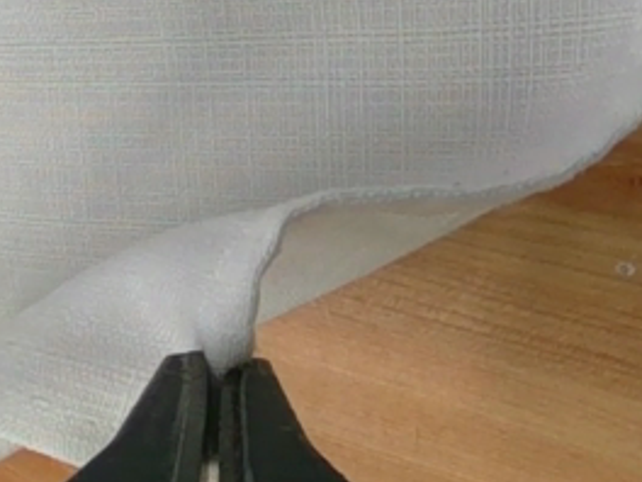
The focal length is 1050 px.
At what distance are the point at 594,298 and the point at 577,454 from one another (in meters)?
0.03

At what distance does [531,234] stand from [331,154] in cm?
4.0

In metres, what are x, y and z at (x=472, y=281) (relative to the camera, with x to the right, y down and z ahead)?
(0.028, 0.008, 0.200)

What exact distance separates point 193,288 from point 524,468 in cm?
8.7

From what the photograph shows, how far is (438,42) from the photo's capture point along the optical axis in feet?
0.62

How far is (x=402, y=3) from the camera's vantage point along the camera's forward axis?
0.19 meters

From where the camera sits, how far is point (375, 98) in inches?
7.69

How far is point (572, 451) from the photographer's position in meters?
0.20

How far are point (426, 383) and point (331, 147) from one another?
5.0 centimetres

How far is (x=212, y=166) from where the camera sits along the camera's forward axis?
209 mm

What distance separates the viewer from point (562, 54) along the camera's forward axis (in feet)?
0.60

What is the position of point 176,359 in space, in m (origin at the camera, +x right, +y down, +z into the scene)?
(-0.020, 0.016, 0.144)

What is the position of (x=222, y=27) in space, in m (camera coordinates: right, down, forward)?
(-0.019, -0.041, 0.201)

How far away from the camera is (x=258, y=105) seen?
0.20 meters

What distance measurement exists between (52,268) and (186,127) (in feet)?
0.16

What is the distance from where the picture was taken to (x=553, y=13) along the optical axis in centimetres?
18.2

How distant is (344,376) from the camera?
213 millimetres
